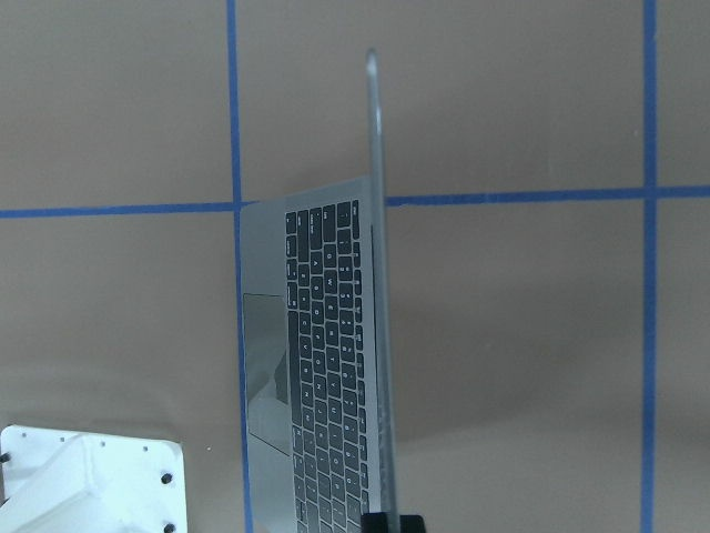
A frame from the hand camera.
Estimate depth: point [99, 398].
55.5cm.
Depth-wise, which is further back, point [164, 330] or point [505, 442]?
Point [164, 330].
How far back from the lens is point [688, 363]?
40.8cm.
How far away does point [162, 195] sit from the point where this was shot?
52.0cm.
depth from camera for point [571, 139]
42.4cm.
